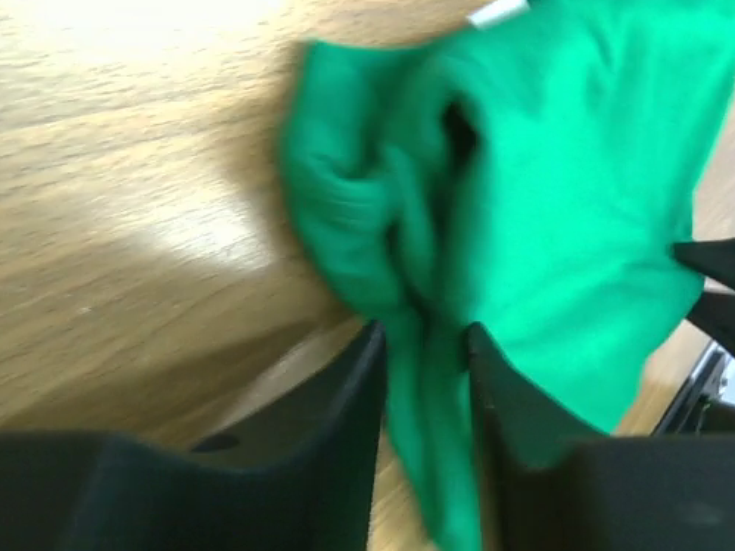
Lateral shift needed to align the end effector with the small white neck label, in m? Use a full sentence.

The left-right offset of the small white neck label with respect to the end effector is 0.027 meters right.

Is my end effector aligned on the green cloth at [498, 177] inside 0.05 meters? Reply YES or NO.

YES

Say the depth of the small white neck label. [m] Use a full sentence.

From the look of it, the small white neck label is 0.200 meters from the camera.

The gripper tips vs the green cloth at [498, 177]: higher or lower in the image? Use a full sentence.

The gripper tips are lower in the image.

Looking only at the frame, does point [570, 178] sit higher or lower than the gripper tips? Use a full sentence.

Point [570, 178] is higher in the frame.

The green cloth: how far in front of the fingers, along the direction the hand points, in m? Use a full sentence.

Counting only the direction the gripper points, the green cloth is ahead of the jaw tips by 0.029 meters.

